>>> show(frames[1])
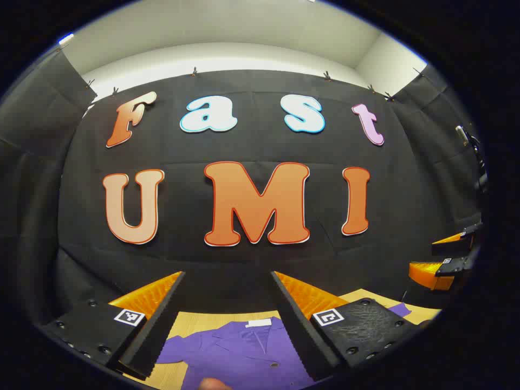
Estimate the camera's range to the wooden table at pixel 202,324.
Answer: 0.478 meters.
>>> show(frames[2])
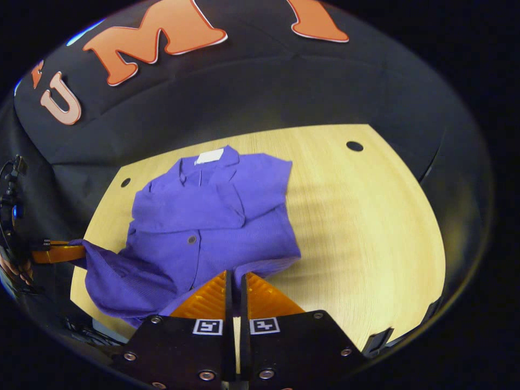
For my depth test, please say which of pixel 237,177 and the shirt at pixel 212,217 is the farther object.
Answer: Pixel 237,177.
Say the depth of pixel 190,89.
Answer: 0.354 meters.
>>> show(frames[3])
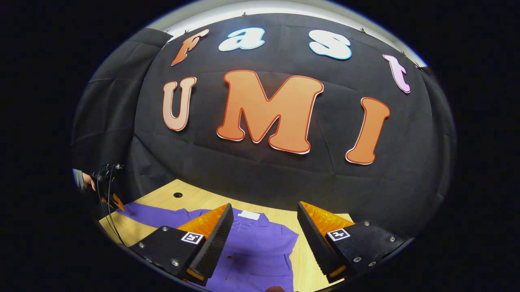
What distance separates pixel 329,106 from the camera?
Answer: 0.370 meters.
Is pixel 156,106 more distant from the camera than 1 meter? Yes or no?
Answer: No.
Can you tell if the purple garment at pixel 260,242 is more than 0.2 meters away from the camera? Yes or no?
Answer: Yes.
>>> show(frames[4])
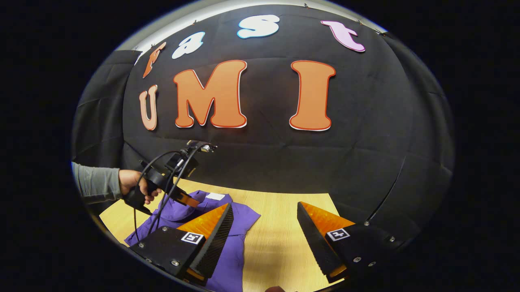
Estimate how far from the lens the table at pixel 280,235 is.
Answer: 0.347 meters.
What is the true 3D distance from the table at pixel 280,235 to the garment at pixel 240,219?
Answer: 0.165 meters.
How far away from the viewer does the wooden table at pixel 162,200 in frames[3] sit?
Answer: 0.471 meters.
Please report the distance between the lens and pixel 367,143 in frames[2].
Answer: 0.455 meters.
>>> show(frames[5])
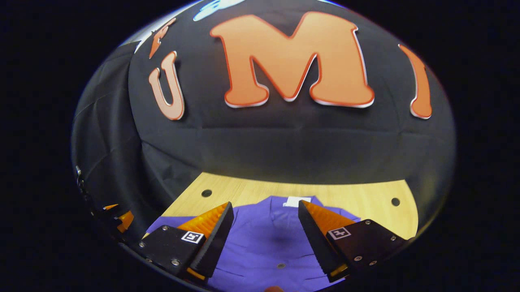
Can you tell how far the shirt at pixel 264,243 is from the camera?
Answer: 0.276 meters.
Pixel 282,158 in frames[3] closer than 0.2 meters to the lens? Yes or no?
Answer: No.
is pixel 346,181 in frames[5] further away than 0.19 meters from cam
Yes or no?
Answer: Yes.
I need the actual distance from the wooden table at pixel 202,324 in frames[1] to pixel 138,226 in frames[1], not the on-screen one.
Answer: 0.521 meters.
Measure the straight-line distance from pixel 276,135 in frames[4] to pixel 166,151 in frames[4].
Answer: 0.634 meters.
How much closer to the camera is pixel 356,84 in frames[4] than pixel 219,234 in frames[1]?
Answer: 0.231 meters.
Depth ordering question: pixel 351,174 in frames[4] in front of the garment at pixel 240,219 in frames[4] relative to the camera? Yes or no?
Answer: No.
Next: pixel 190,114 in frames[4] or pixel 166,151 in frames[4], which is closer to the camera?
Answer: Pixel 190,114 in frames[4].
